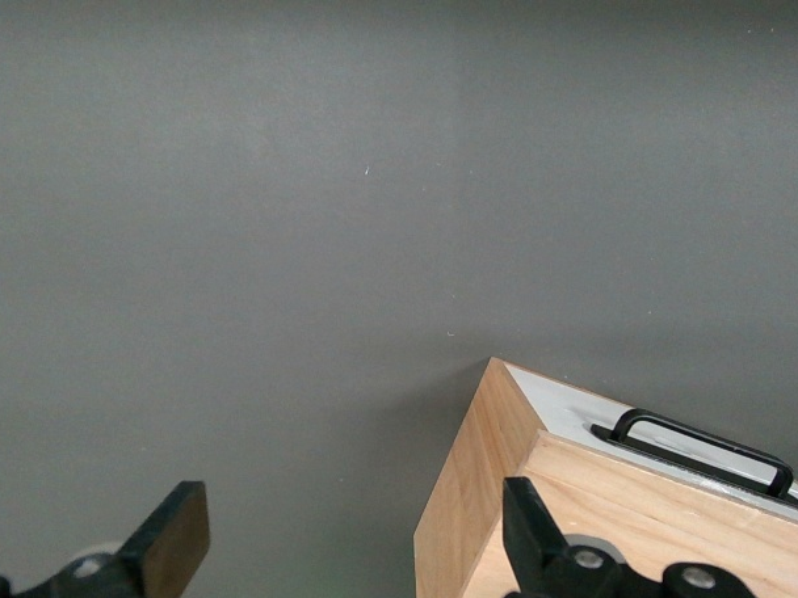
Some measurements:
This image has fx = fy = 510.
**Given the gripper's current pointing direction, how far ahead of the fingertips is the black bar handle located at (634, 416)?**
27.1 cm.

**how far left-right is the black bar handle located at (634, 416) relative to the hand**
Right by 22.3 cm.

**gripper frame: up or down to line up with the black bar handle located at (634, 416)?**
Down.

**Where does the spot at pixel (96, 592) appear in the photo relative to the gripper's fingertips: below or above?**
Below.

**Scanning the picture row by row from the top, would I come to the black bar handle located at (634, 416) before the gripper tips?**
Yes.

